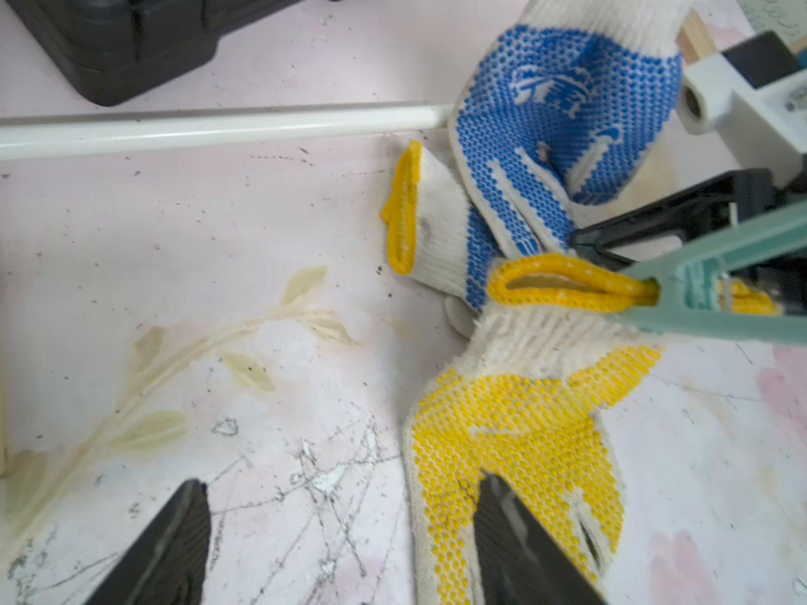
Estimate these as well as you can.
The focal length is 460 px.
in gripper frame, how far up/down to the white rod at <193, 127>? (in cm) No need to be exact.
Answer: Up 4 centimeters
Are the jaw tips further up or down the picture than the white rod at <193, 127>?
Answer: Down
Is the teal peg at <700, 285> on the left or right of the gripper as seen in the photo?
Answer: Right
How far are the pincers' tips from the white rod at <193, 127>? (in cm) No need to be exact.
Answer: 16 centimeters
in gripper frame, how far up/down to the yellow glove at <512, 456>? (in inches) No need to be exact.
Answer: Down 4 inches
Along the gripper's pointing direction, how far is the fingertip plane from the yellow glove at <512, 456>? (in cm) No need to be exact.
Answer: 9 centimeters
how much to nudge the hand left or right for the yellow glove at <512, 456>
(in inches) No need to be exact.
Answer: Right 3 inches
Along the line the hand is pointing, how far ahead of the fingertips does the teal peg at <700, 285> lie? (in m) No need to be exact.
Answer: 0.06 meters
